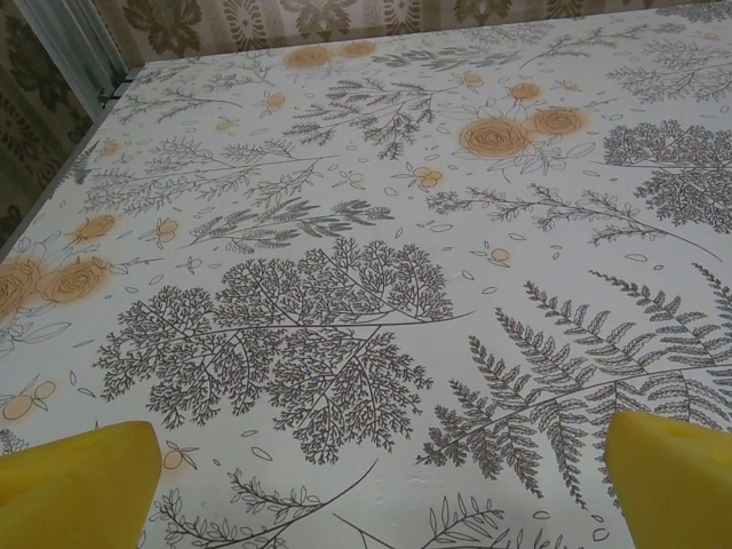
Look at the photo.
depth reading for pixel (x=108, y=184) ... 11 inches
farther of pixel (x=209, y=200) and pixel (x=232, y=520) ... Pixel (x=209, y=200)
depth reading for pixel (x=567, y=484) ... 6 inches
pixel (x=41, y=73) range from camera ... 15 inches
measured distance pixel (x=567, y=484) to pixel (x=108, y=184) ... 12 inches
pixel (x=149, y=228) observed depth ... 10 inches
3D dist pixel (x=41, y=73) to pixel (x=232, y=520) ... 16 inches
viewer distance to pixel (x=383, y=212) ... 9 inches
